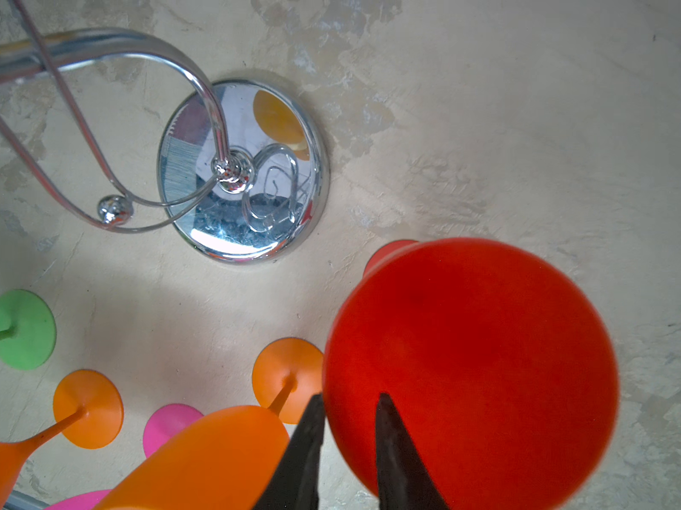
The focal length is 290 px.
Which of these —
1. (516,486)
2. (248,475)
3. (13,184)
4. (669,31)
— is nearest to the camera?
(516,486)

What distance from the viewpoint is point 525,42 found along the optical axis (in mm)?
223

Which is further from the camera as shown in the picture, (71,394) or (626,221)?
(71,394)

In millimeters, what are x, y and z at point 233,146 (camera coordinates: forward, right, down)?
(239, -88, -84)

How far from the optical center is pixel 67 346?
0.960 ft

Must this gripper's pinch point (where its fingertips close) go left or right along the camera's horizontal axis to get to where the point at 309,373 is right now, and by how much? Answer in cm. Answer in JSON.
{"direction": "left", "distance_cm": 3.2}

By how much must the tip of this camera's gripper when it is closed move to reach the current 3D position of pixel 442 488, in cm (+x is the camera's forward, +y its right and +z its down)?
(0.4, 3.2, 2.6)

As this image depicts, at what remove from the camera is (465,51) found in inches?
9.02

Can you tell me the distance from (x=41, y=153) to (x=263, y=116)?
0.746 feet

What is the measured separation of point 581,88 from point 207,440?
1.088 feet

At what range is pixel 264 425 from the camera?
0.150 m

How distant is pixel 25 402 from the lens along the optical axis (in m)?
0.303

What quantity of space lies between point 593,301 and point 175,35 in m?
0.416

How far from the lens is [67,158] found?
0.916ft

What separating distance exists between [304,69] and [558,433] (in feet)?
0.900

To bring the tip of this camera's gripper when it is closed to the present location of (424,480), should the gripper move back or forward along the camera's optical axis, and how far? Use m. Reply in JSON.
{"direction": "back", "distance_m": 0.033}

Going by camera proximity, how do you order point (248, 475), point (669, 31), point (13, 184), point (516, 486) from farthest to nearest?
point (13, 184)
point (669, 31)
point (248, 475)
point (516, 486)

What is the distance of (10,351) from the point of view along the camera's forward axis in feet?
0.975

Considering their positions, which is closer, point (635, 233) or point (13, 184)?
point (635, 233)

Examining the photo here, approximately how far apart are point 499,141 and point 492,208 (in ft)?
0.169

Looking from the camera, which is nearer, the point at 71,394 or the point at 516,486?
the point at 516,486

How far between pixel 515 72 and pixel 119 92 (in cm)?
34.6

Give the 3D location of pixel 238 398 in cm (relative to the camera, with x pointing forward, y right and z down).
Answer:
(27.4, -9.6, 12.6)

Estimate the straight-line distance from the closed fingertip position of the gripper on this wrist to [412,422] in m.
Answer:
0.034

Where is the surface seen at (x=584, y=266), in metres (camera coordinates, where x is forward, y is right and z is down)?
(0.228, 0.200, 0.009)

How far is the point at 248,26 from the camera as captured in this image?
24.9cm

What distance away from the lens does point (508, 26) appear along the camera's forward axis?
0.224 metres
